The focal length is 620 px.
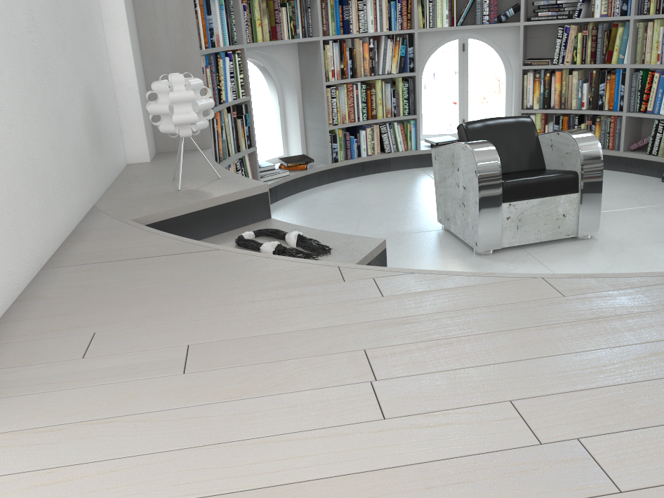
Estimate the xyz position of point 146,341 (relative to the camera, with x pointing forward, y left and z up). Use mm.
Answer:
(1522, 451, -224)

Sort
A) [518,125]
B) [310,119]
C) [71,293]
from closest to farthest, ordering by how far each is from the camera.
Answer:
1. [71,293]
2. [518,125]
3. [310,119]

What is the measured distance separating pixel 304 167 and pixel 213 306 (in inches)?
151

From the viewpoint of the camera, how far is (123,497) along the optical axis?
1.02 meters

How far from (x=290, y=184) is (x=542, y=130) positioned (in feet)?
7.90

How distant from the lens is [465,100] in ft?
20.3

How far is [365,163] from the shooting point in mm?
5804

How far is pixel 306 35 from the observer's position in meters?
5.22

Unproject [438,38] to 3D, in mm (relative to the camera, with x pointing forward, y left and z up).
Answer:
(5909, -1023, 2021)

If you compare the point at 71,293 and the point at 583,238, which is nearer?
the point at 71,293

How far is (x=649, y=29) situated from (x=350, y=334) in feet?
15.2

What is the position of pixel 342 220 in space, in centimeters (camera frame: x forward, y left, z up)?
(459, -8, 21)

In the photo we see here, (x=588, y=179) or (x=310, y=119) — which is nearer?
(x=588, y=179)

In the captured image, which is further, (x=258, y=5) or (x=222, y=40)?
(x=258, y=5)

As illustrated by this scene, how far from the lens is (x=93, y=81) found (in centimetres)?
298

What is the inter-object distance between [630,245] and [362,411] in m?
3.11

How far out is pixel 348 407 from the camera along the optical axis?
1.21 meters

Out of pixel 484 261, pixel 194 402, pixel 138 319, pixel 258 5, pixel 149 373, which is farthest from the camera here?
pixel 258 5

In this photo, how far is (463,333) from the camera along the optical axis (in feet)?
4.75

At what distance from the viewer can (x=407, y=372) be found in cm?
131

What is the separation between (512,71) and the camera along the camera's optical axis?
5979 mm

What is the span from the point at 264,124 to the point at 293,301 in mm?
25655

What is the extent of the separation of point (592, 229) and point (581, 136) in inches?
22.9
